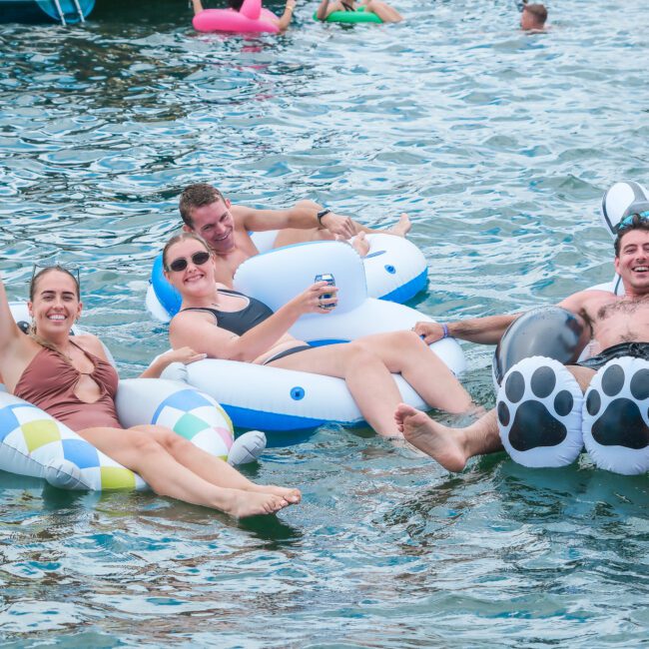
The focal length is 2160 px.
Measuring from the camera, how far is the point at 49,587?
25.7ft

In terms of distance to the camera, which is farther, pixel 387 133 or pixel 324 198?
pixel 387 133

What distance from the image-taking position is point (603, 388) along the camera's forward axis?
9531mm

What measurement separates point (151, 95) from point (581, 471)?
16786 millimetres

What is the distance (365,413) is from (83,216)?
8191 mm

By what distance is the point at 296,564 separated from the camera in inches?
326

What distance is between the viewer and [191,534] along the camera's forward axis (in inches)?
348

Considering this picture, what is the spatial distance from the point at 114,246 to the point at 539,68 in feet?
39.4

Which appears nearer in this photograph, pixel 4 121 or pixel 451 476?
pixel 451 476

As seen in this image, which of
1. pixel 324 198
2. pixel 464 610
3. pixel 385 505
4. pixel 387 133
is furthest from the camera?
pixel 387 133

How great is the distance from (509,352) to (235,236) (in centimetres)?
395

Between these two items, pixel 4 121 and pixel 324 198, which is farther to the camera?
pixel 4 121

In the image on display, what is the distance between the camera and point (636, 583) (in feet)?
25.0

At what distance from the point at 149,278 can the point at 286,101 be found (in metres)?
9.59

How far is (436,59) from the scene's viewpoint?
98.6 feet

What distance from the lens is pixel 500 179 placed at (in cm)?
2056

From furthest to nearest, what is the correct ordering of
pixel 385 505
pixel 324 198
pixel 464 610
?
pixel 324 198 → pixel 385 505 → pixel 464 610

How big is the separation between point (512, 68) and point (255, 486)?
2000 centimetres

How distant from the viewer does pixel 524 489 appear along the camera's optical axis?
9.61 meters

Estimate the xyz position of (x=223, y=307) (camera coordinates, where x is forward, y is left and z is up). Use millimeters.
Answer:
(12406, 583, 100)

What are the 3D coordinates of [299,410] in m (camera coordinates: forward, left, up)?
(11.45, 0.14, -0.46)

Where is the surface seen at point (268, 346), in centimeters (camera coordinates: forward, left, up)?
(1170, 31, -12)

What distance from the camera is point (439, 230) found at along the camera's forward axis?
1836 cm
